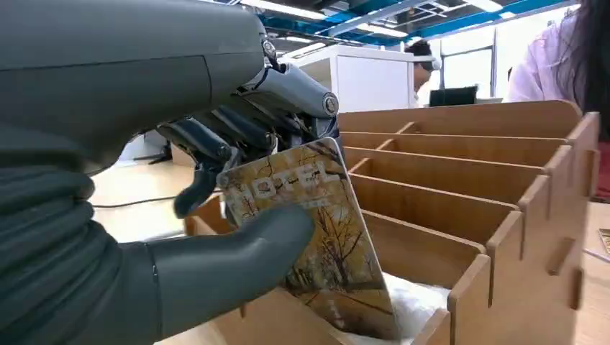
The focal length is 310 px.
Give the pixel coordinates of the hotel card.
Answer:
[317, 238]

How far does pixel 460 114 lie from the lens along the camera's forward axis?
226 mm
